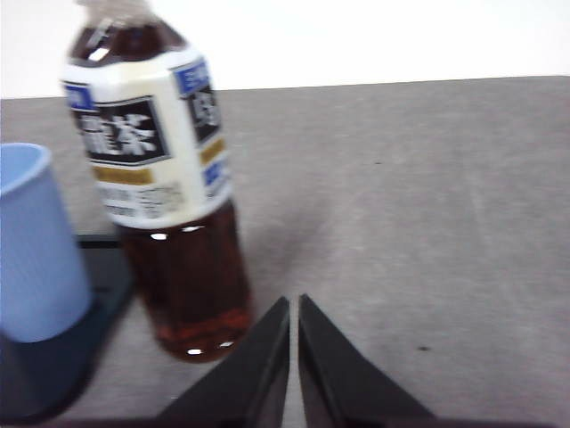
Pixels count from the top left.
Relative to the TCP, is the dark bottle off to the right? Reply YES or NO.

NO.

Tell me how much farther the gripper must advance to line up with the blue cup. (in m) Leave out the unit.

0.098

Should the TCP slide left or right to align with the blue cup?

left

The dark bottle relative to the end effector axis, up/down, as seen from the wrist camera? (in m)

0.023 up

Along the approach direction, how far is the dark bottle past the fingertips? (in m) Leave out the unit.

0.078

